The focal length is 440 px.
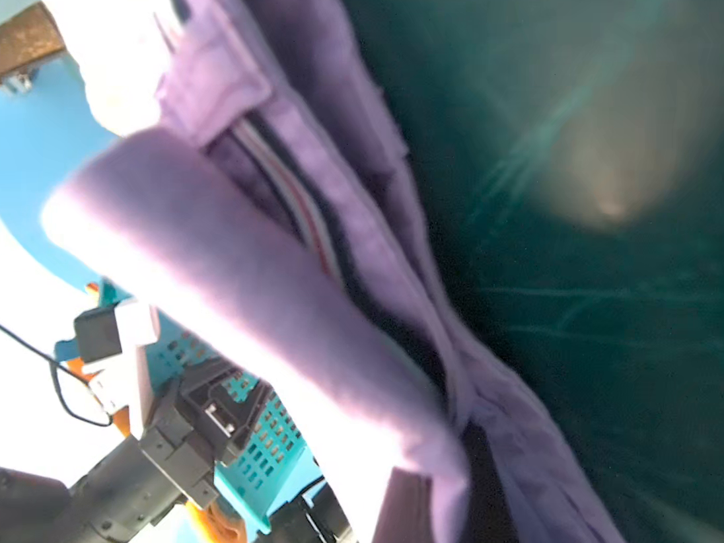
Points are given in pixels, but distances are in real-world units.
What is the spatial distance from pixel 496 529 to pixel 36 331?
2.995 feet

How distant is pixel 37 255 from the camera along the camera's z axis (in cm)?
79.6

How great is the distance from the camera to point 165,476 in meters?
0.342

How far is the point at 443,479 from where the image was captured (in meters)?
0.079

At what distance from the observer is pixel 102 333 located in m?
0.332

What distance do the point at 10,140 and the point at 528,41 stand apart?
36.77 inches

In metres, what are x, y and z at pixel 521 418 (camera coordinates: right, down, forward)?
(0.032, 0.027, 0.089)

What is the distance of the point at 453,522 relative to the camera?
2.95 inches

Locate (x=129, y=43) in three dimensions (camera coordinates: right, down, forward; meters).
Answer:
(-0.092, -0.086, 0.182)

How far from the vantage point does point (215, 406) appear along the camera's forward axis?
364mm

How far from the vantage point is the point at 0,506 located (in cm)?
30.5

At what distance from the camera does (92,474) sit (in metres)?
0.340

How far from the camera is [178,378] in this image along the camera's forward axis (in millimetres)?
358

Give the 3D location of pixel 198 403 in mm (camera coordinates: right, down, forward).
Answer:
(-117, 88, 361)
